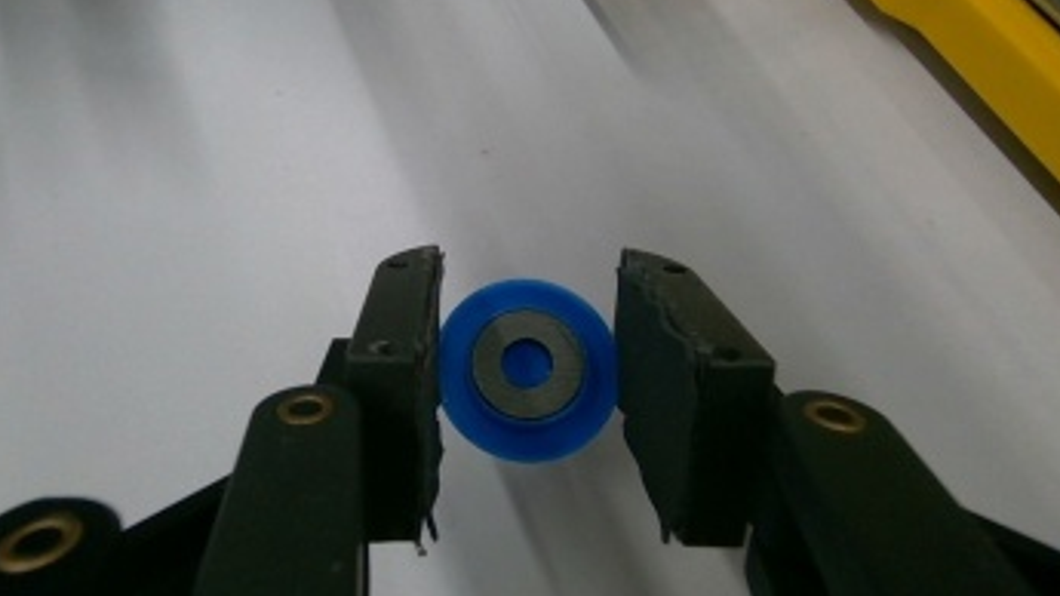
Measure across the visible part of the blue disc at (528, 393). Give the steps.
Actual size ~ 2.3 cm
Edges: (528, 281), (528, 459)
Size in pixels = 459 - 281 = 178 px
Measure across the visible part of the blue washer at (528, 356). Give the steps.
Actual size ~ 2.3 cm
Edges: (528, 281), (528, 459)
Size in pixels = 459 - 281 = 178 px
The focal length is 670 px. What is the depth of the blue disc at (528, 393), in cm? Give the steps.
Depth = focal length * actual size / size in pixels = 670 * 2.3 / 178 = 8.7 cm
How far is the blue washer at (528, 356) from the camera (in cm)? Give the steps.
Depth = focal length * actual size / size in pixels = 670 * 2.3 / 178 = 8.7 cm
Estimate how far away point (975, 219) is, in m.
0.154
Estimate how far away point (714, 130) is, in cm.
16.6
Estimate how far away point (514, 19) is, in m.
0.184
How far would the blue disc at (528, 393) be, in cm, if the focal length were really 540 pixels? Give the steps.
Depth = focal length * actual size / size in pixels = 540 * 2.3 / 178 = 7.0 cm
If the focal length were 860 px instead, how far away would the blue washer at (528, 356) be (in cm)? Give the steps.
Depth = focal length * actual size / size in pixels = 860 * 2.3 / 178 = 11.1 cm
